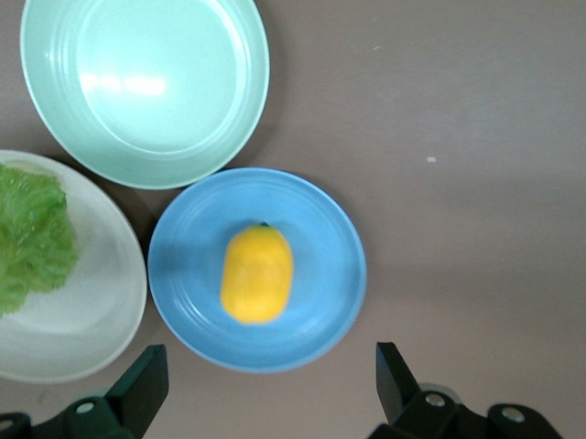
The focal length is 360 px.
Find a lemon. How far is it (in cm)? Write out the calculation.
Location: (257, 274)
Opposite edges: (252, 323), (262, 225)
Apparent span = √((262 − 252)² + (323 − 225)²) = 99 px
Actual span ≈ 8.2 cm
Distance = focal length × actual span / apparent span = 360 × 8.2 / 99 = 29.8 cm
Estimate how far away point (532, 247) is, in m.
0.335
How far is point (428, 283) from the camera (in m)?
0.345
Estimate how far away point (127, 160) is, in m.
0.305
